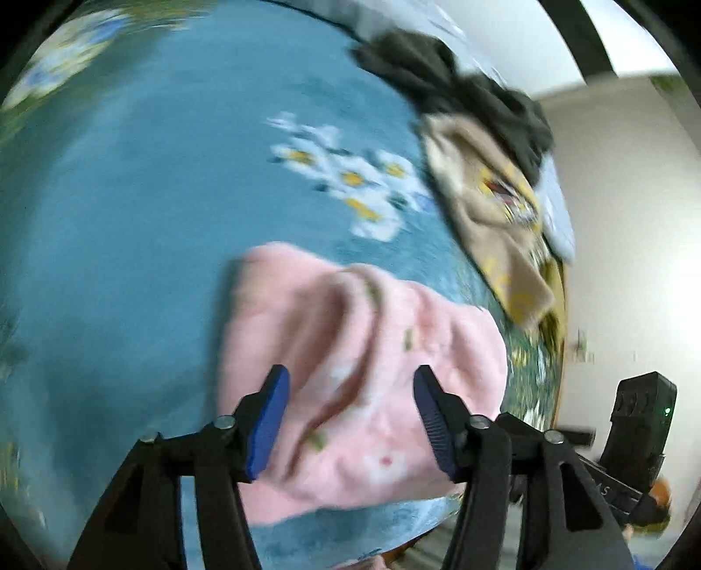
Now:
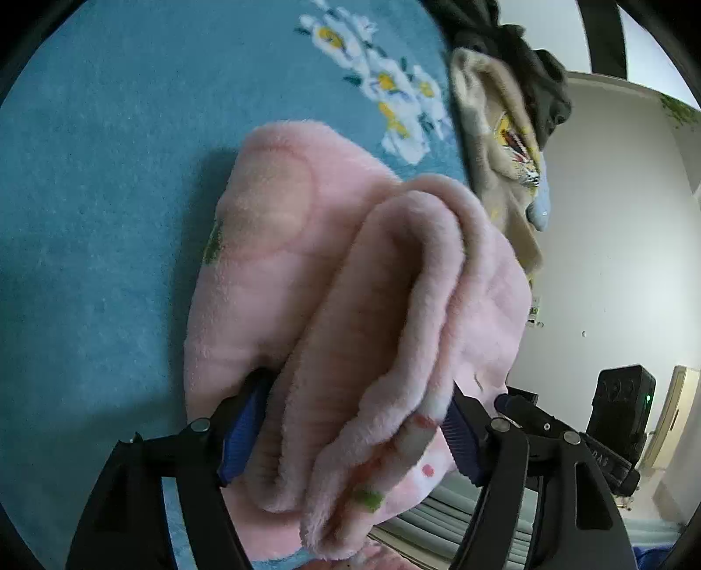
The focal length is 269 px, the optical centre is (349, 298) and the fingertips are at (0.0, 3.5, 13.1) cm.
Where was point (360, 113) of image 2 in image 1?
[331, 213]
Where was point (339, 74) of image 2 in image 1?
[308, 187]
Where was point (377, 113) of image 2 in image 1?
[346, 208]
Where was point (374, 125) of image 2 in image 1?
[345, 219]
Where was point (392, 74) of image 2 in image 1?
[358, 169]
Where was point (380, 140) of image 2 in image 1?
[351, 230]
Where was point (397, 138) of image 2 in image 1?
[368, 223]
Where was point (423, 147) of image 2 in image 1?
[395, 223]
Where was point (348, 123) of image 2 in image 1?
[322, 224]
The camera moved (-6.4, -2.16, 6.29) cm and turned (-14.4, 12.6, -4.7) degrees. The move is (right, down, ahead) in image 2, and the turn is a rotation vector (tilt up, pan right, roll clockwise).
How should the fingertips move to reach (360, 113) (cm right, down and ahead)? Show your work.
Match in image 1: (331, 213)
Lens distortion: significant, but it mostly cancels in the depth
Corrected for the turn = (331, 213) rotated by (14.4, -12.6, 4.7) degrees = (275, 120)
Disparity in x = 275 - 360 = -85 px
Pixels from centre = 275 - 349 = -74 px
Depth = (focal length * move right - pixels from centre * move ahead) / disparity = (269 * (-6.4) - (-74) * 6.29) / (-85) = (-1721.6 - (-465.46)) / (-85) = -1256.14 / (-85) = 14.8 cm
Right of the camera ≈ 0.7 cm
Down from the camera ≈ -12.3 cm
Offset = (right, down, depth) - fingertips = (0.7, -12.3, 14.8) - (0.0, 3.5, 13.1) = (0.7, -15.8, 1.7) cm
Between the fingers? no
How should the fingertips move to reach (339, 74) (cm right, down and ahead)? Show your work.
Match in image 1: (308, 187)
Lens distortion: significant, but it mostly cancels in the depth
Corrected for the turn = (308, 187) rotated by (14.4, -12.6, 4.7) degrees = (247, 79)
Disparity in x = 247 - 339 = -92 px
Pixels from centre = 247 - 349 = -102 px
Depth = (focal length * move right - pixels from centre * move ahead) / disparity = (269 * (-6.4) - (-102) * 6.29) / (-92) = (-1721.6 - (-641.58)) / (-92) = -1080.02 / (-92) = 11.7 cm
Right of the camera ≈ -0.6 cm
Down from the camera ≈ -13.1 cm
Offset = (right, down, depth) - fingertips = (-0.6, -13.1, 11.7) - (0.0, 3.5, 13.1) = (-0.6, -16.6, -1.4) cm
Between the fingers? no
